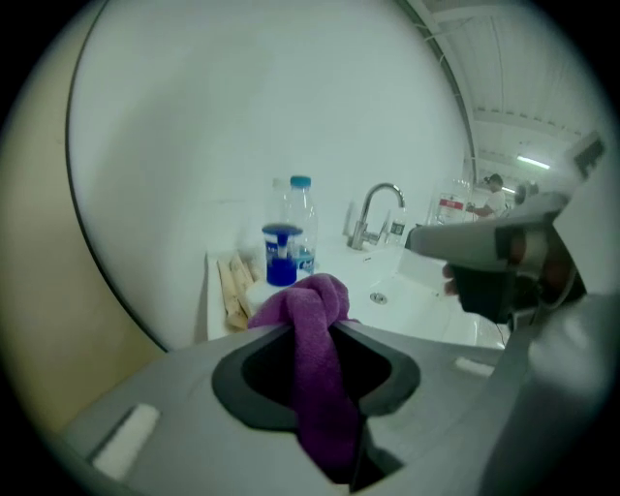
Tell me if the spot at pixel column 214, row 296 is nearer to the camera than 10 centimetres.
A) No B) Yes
A
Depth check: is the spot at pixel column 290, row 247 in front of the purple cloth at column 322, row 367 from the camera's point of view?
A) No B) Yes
A
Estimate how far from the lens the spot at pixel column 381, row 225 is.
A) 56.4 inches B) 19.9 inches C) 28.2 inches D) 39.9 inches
C
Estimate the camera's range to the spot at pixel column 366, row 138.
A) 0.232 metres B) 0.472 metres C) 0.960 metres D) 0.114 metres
B
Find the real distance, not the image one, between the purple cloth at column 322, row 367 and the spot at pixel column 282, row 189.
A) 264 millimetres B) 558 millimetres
A
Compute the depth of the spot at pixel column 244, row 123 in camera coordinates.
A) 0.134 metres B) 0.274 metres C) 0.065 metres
B
